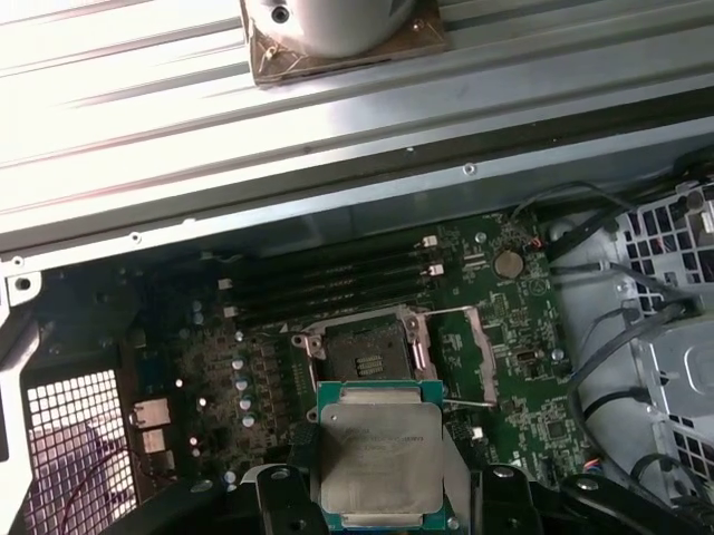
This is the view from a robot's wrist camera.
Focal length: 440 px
Query: Depth reading at the green motherboard at column 524, row 369?
Result: 0.317 metres
Query: Next, the distance between the point at column 92, row 191 and the green motherboard at column 524, row 369.
Result: 0.366 metres
Query: Check if the point at column 305, row 221 is closer to camera than the point at column 243, row 56. (Y/N)
Result: Y
Query: Quick one: depth of the point at column 514, row 93?
Result: 0.353 metres
Query: How far apart, point to point, are the point at column 514, row 93 and the point at column 243, row 56?
Result: 0.225 metres
Query: Find the distance between the point at column 305, row 221 and the point at column 267, row 216.
Result: 0.071 metres
